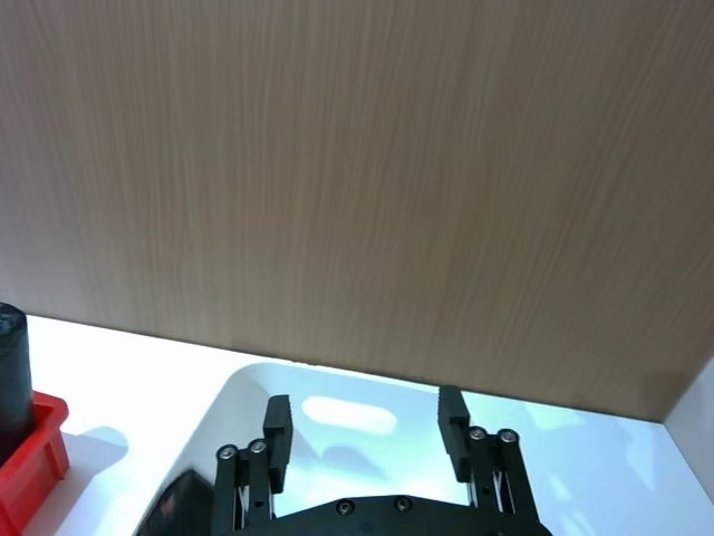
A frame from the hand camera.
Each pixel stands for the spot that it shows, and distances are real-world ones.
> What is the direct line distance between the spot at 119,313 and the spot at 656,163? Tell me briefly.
Approximately 56.7 cm.
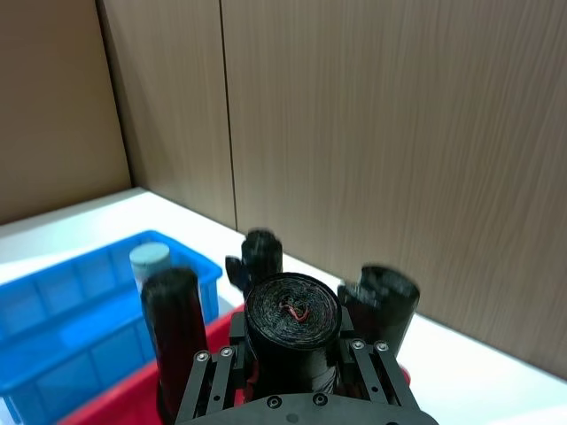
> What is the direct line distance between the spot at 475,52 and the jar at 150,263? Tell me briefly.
Approximately 41.9 cm.
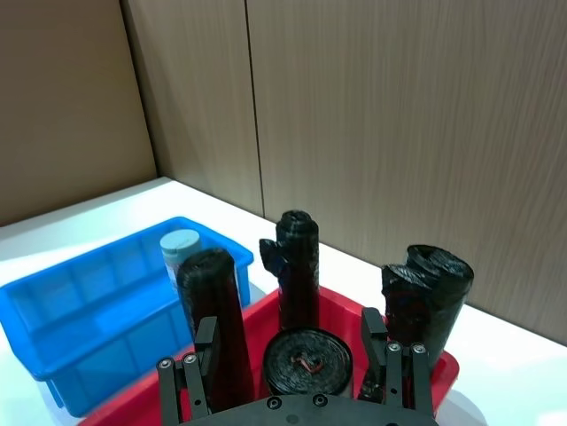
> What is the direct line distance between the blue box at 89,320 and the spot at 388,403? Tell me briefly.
Approximately 42.5 cm.
